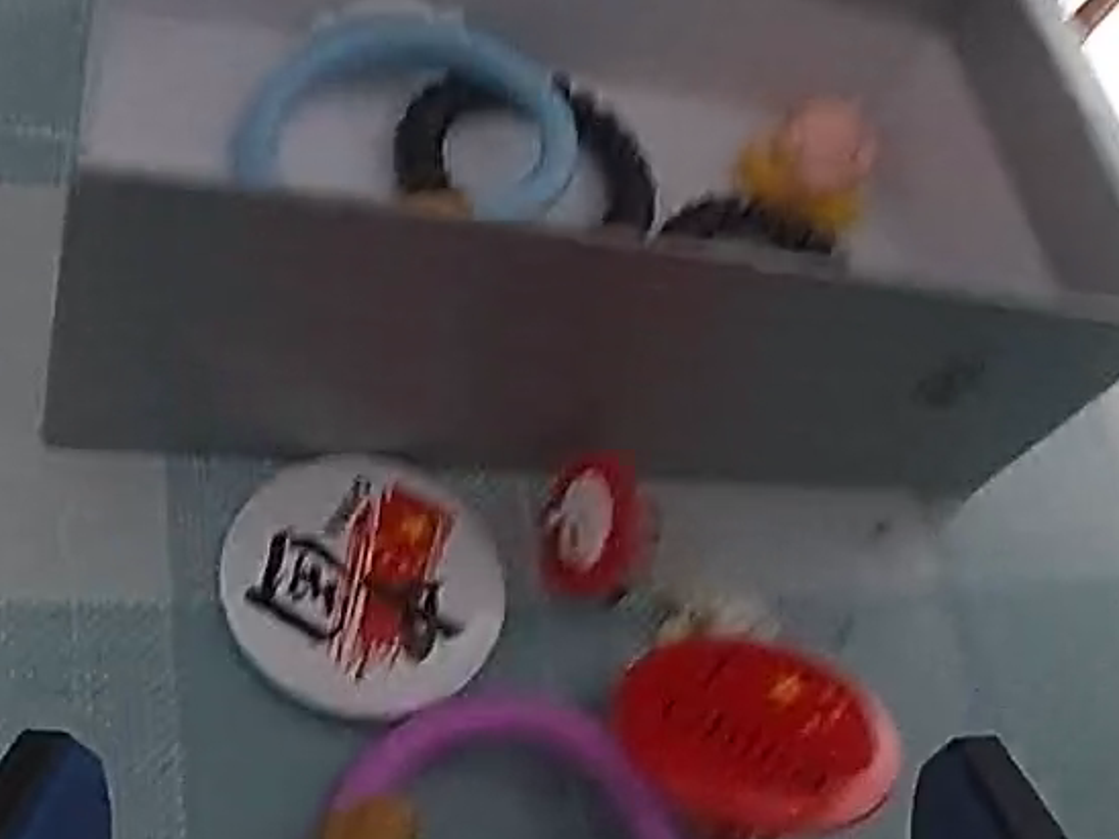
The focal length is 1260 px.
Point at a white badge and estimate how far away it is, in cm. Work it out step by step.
Position in the image: (362, 588)
Endpoints: (233, 524), (488, 652)
Span in pixels = √((488 − 233)² + (652 − 524)²) = 285 px
Actual span ≈ 4.2 cm
Depth = focal length × actual span / span in pixels = 1260 × 4.2 / 285 = 18.6 cm
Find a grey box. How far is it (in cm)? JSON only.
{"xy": [225, 321], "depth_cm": 15.6}
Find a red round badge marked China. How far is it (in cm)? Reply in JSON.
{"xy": [770, 744], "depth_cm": 16.8}
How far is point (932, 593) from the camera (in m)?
0.23
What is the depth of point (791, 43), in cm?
25.5
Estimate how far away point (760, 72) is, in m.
0.26
